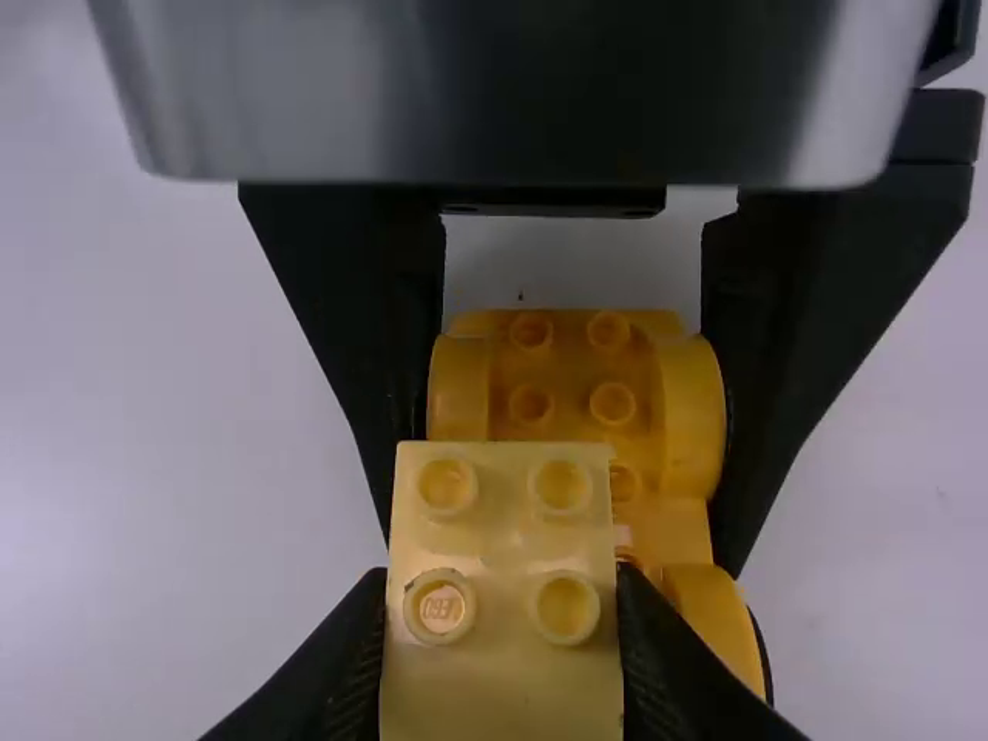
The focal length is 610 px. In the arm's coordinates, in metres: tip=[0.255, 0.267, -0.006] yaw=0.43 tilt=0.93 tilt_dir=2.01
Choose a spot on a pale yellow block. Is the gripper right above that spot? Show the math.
Pale yellow block: pixel (505, 527)
Going straight down, the gripper lands at: (500, 599)
Gap right in the image ≈ 0.002 m
Gap up in the image ≈ 0.008 m
Image right, in the arm's axes = (cos(yaw), sin(yaw)) = (cos(0.43), sin(0.43)) = (0.909, 0.417)
Image up, in the arm's axes = (-sin(yaw), cos(yaw)) = (-0.417, 0.909)
Move = gap right × image right + gap up × image up = 0.002 × (0.909, 0.417) + 0.008 × (-0.417, 0.909) = (-0.002, 0.008) m
Goal = tip + move = (0.255, 0.267) + (-0.002, 0.008) = (0.253, 0.275) m
Distance to move = √((-0.002)² + 0.008²) = 0.008 m
Lined up (within 0.02 m)? 0.008 < 0.02, so yes
